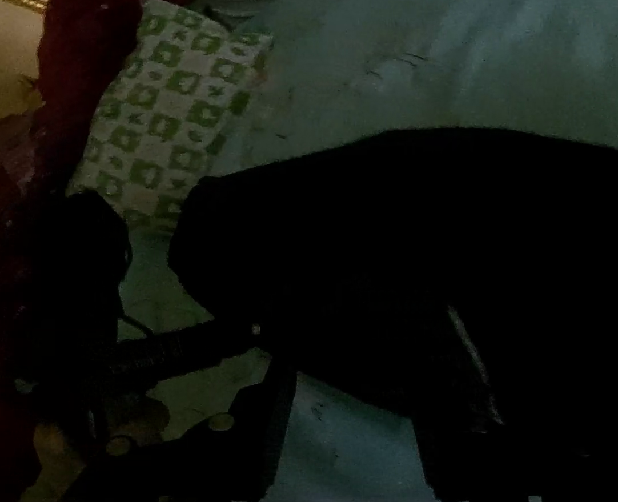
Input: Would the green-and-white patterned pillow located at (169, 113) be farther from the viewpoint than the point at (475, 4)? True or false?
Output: true
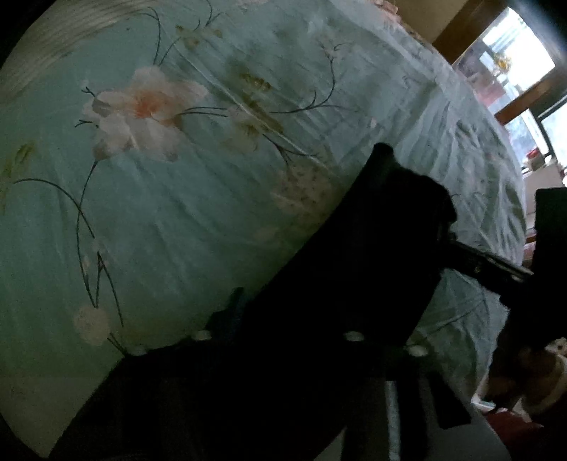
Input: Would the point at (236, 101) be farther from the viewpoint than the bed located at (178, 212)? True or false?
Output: true
